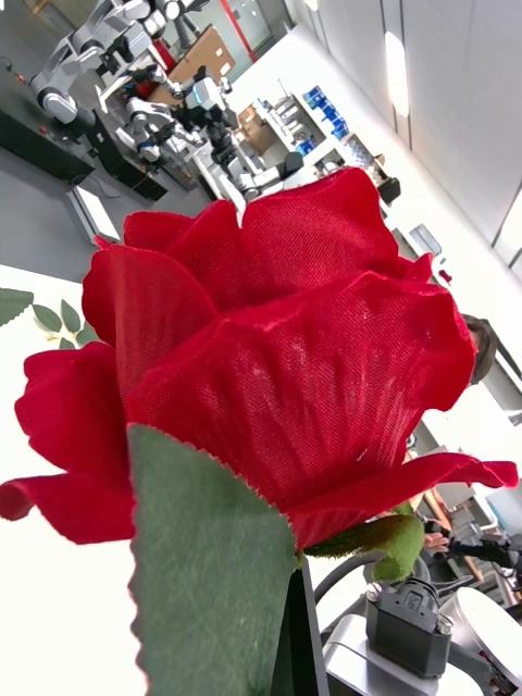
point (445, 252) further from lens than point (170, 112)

yep

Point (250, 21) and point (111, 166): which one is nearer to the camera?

point (111, 166)

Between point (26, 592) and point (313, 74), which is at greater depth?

point (313, 74)

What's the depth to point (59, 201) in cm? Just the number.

251

